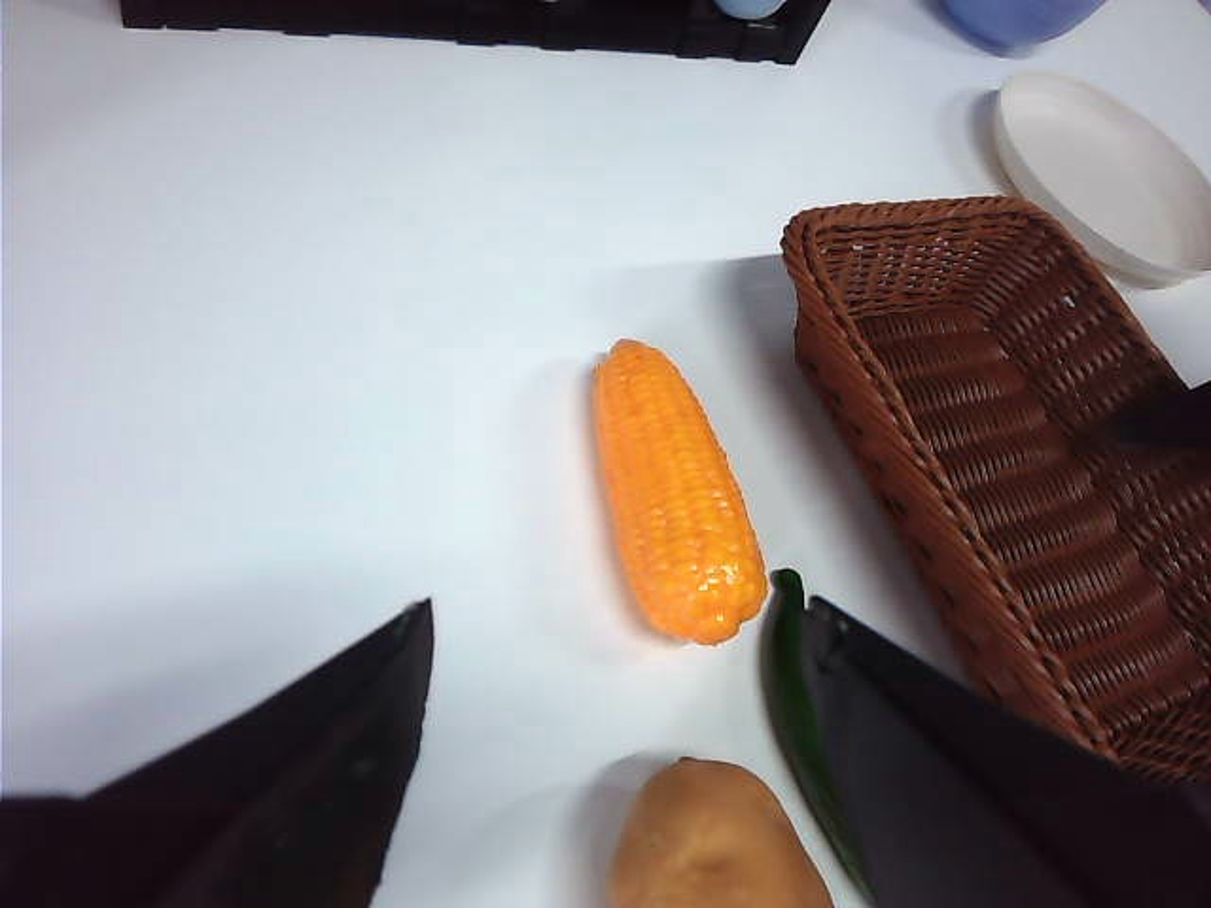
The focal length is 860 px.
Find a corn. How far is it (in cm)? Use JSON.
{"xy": [672, 494], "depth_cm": 31.8}
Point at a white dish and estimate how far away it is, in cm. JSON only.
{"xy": [1109, 169], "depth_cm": 65.6}
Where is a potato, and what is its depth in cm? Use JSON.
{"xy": [721, 842], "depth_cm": 24.0}
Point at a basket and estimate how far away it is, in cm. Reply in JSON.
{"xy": [1005, 494], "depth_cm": 41.4}
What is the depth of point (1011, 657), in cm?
31.6
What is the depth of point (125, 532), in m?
0.29
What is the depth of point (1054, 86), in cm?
67.5
